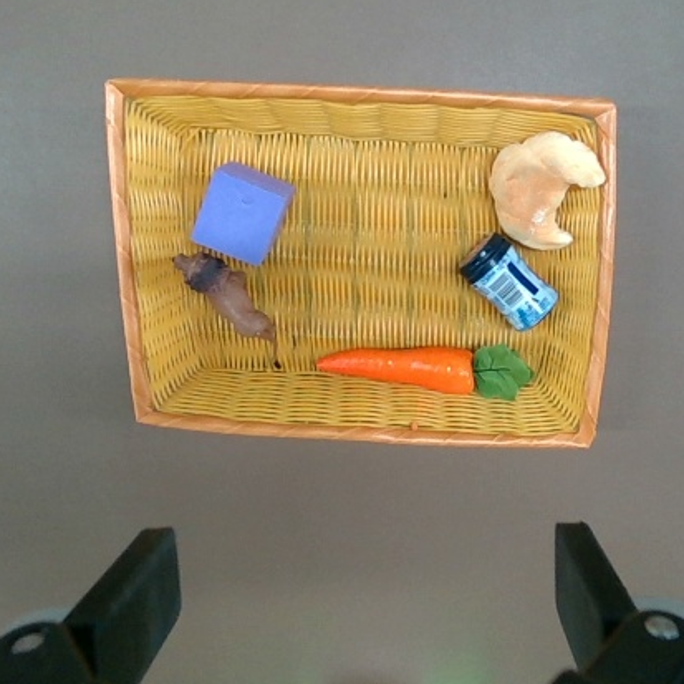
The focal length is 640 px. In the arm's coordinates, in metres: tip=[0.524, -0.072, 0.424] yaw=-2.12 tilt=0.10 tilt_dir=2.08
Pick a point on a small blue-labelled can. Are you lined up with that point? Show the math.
Small blue-labelled can: pixel (494, 269)
Where the gripper would land: (418, 273)
Offset right in the image: about 0.063 m
Offset up in the image: about 0.009 m
Image right, in the arm's axes = (cos(yaw), sin(yaw)) = (cos(-2.12), sin(-2.12)) = (-0.522, -0.853)
Image up, in the arm's axes = (-sin(yaw), cos(yaw)) = (0.853, -0.522)
Move = offset right * image right + offset up * image up = 0.063 * (-0.522, -0.853) + 0.009 * (0.853, -0.522) = (-0.025, -0.058) m
New position = tip + move = (0.524, -0.072) + (-0.025, -0.058) = (0.499, -0.130) m
Distance to move = sqrt((-0.025)^2 + (-0.058)^2) = 0.063 m
Lined up (within 0.02 m)? 0.063 >= 0.02, so no
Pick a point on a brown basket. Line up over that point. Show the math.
Brown basket: pixel (386, 166)
Where the gripper would land: (418, 273)
Offset right in the image: about -0.026 m
Offset up in the image: about 0.093 m
Image right, in the arm's axes = (cos(yaw), sin(yaw)) = (cos(-2.12), sin(-2.12)) = (-0.522, -0.853)
Image up, in the arm's axes = (-sin(yaw), cos(yaw)) = (0.853, -0.522)
Move = offset right * image right + offset up * image up = -0.026 * (-0.522, -0.853) + 0.093 * (0.853, -0.522) = (0.093, -0.026) m
New position = tip + move = (0.524, -0.072) + (0.093, -0.026) = (0.617, -0.098) m
Distance to move = sqrt(0.093^2 + (-0.026)^2) = 0.097 m
Already lined up (within 0.02 m)? 0.097 >= 0.02, so no
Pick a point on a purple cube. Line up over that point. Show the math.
Purple cube: pixel (247, 202)
Where the gripper would land: (418, 273)
Offset right in the image: about -0.132 m
Offset up in the image: about 0.066 m
Image right, in the arm's axes = (cos(yaw), sin(yaw)) = (cos(-2.12), sin(-2.12)) = (-0.522, -0.853)
Image up, in the arm's axes = (-sin(yaw), cos(yaw)) = (0.853, -0.522)
Move = offset right * image right + offset up * image up = -0.132 * (-0.522, -0.853) + 0.066 * (0.853, -0.522) = (0.125, 0.078) m
New position = tip + move = (0.524, -0.072) + (0.125, 0.078) = (0.649, 0.006) m
Distance to move = sqrt(0.125^2 + 0.078^2) = 0.147 m
Already lined up (within 0.02 m)? 0.147 >= 0.02, so no
